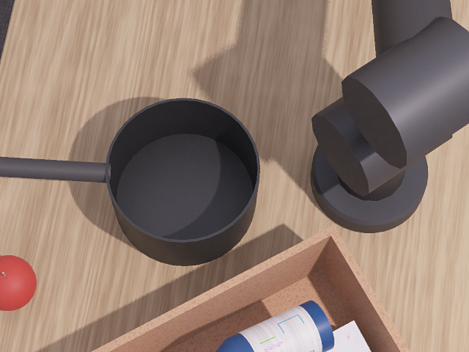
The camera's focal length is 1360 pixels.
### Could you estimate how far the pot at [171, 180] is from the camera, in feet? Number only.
5.2

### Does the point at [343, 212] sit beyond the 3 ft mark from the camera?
yep

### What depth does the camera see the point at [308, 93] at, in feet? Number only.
5.3

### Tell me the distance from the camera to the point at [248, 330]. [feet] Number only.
4.5

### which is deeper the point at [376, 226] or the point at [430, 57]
point at [376, 226]

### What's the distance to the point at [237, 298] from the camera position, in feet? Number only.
4.8

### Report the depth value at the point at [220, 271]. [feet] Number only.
5.1

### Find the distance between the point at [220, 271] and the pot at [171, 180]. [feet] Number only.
0.4

